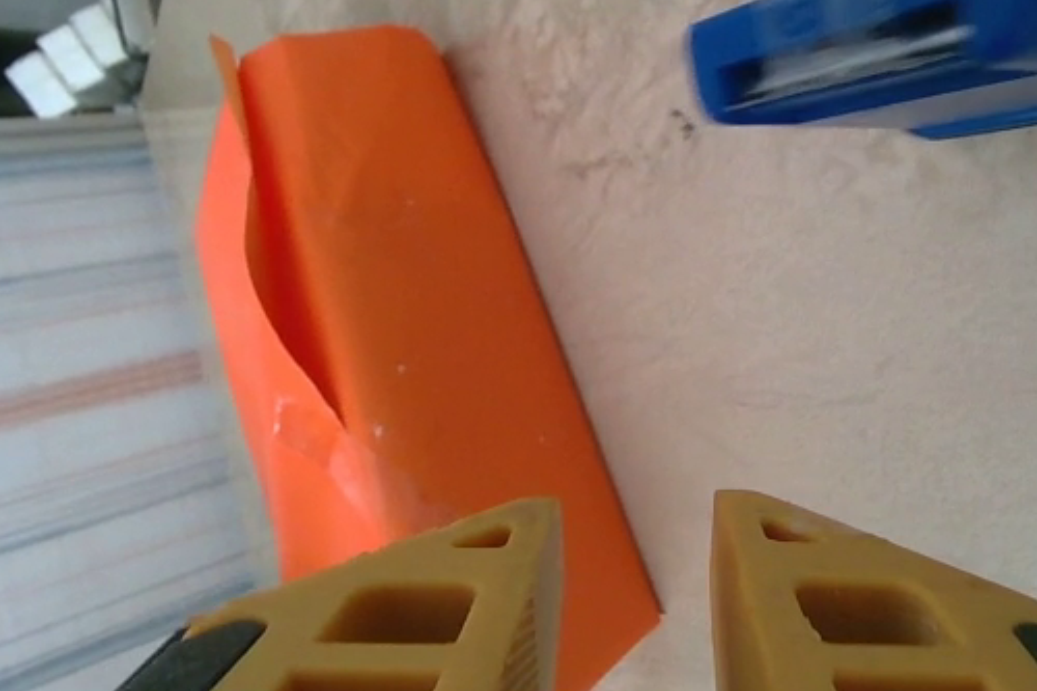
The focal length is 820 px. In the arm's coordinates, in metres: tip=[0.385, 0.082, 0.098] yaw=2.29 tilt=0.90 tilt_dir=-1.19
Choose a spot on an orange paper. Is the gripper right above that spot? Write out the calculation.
Orange paper: at (405, 395)
Where the gripper would land: (1010, 359)
Offset right in the image ≈ -0.140 m
Offset up in the image ≈ -0.037 m
Image right, in the arm's axes = (cos(yaw), sin(yaw)) = (cos(2.29), sin(2.29)) = (-0.659, 0.752)
Image up, in the arm's axes = (-sin(yaw), cos(yaw)) = (-0.752, -0.659)
Move = offset right · image right + offset up · image up = -0.140 · (-0.659, 0.752) + (-0.037) · (-0.752, -0.659) = (0.120, -0.081) m
New position = tip + move = (0.385, 0.082) + (0.120, -0.081) = (0.505, 0.001) m
Distance to move = √(0.120² + (-0.081)²) = 0.145 m
Lined up (within 0.02 m)? 0.145 ≥ 0.02, so no
